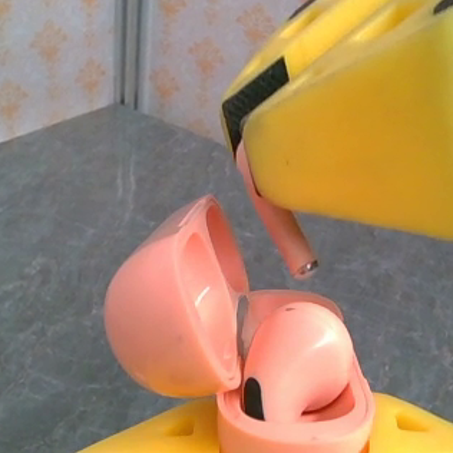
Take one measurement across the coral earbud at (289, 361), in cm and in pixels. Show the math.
True size ~ 1.5 cm
Opposite edges: (248, 351), (349, 377)
Size in the image = sqrt((349 - 248)**2 + (377 - 351)**2) = 104 px
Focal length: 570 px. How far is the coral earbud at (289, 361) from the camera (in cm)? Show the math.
Distance = focal length * true size / size in the image = 570 * 1.5 / 104 = 8.2 cm
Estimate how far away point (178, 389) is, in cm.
7.0
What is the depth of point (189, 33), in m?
0.803
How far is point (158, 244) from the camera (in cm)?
7.2
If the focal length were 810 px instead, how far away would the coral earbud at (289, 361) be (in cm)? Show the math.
Distance = focal length * true size / size in the image = 810 * 1.5 / 104 = 11.7 cm
